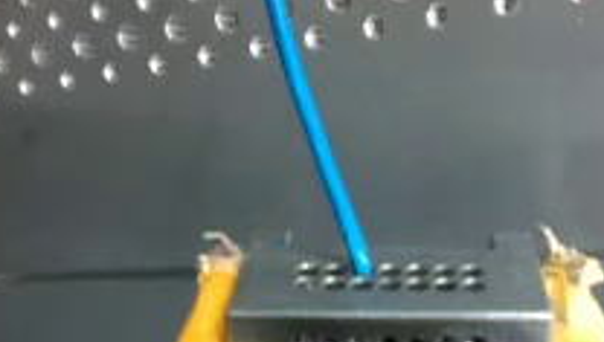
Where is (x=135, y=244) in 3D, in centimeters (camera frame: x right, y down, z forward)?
(-5.9, 2.6, 31.6)

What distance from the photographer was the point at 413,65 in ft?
0.825

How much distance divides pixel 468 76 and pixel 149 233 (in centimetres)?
13.0

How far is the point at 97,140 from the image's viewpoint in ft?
1.043

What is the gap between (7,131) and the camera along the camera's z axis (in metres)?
0.341

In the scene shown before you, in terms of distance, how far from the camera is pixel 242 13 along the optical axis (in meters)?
0.280

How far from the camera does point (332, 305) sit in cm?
11.1

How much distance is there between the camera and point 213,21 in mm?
286

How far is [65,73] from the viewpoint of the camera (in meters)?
0.322

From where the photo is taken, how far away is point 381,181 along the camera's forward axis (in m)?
0.261

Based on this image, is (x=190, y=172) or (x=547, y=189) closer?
(x=547, y=189)

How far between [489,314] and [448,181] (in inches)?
5.72

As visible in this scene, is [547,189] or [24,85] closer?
[547,189]

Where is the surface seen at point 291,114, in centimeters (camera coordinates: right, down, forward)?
(-0.3, -1.7, 27.5)

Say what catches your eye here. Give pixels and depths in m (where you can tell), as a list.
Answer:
- small grey multi-hole connector (384,299): 0.111 m
- thin blue cable (303,97)

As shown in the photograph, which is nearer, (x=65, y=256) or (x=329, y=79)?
(x=329, y=79)

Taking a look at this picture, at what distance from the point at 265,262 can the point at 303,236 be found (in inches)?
6.11

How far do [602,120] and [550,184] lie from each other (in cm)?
2.2
